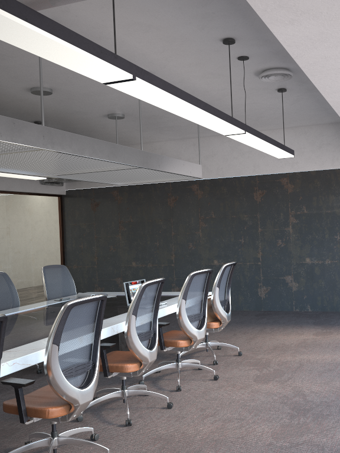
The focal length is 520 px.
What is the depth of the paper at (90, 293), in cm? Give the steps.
Edges: (76, 294), (121, 294)
Real size ≈ 58.9 cm
Size in the image = 121 − 76 = 45 px
Depth = focal length × real size / size in the image = 520 × 58.9 / 45 = 680.6 cm
